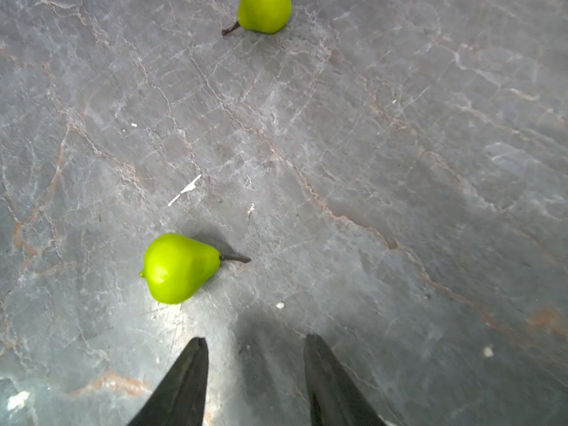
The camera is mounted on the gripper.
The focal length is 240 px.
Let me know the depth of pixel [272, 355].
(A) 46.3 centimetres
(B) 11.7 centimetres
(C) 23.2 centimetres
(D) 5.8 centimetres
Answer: (B) 11.7 centimetres
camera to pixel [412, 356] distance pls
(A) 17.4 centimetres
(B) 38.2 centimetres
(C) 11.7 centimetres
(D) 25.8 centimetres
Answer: (C) 11.7 centimetres
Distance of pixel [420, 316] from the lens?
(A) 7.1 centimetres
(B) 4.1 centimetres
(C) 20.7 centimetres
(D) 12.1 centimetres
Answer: (D) 12.1 centimetres
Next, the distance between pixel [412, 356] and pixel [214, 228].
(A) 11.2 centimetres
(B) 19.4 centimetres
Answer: (A) 11.2 centimetres
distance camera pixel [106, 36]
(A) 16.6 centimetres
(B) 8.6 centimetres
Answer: (A) 16.6 centimetres
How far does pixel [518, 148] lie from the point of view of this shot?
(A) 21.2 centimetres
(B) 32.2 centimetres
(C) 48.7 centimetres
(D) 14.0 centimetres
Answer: (D) 14.0 centimetres
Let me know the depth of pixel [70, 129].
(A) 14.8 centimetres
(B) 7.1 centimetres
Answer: (A) 14.8 centimetres
